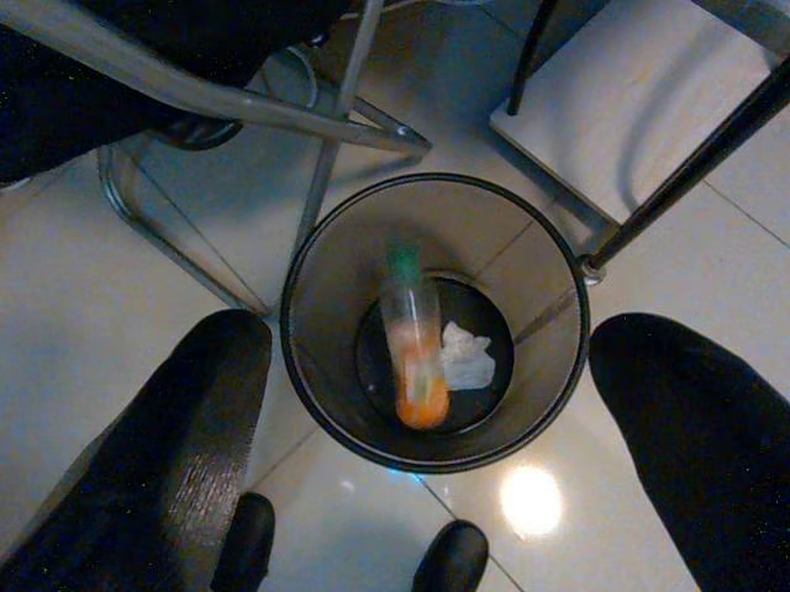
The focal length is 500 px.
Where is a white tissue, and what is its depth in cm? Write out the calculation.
Location: (470, 366)
Endpoints: (466, 331), (470, 389)
Size in the image = √((470 − 466)² + (389 − 331)²) = 58 px
True size ≈ 6.9 cm
Depth = focal length × true size ÷ size in the image = 500 × 6.9 ÷ 58 = 59.5 cm
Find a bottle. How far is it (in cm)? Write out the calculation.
Location: (410, 301)
Endpoints: (402, 242), (425, 428)
Size in the image = √((425 − 402)² + (428 − 242)²) = 187 px
True size ≈ 20.1 cm
Depth = focal length × true size ÷ size in the image = 500 × 20.1 ÷ 187 = 53.7 cm
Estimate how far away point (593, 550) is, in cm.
57.3
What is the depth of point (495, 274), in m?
0.558
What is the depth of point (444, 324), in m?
0.609
